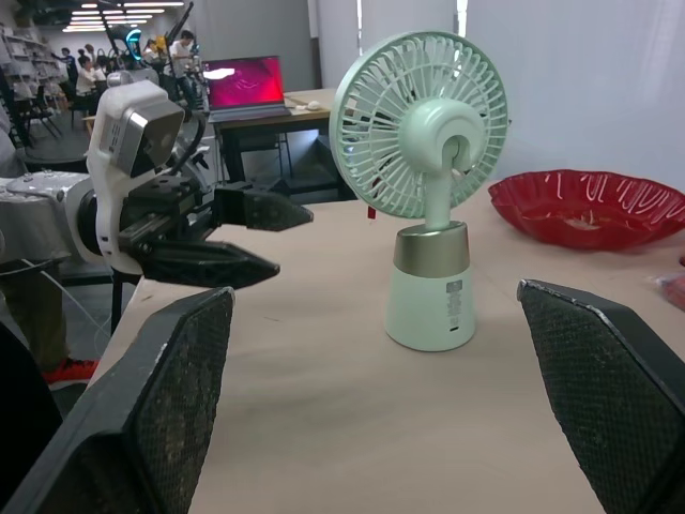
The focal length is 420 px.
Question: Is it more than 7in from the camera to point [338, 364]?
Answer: yes

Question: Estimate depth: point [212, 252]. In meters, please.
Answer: 0.23m

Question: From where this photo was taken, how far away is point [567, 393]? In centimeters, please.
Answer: 8cm

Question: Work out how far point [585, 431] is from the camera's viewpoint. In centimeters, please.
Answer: 8cm

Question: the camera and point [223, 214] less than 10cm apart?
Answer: no

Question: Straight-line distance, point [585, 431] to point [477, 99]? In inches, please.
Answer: 11in

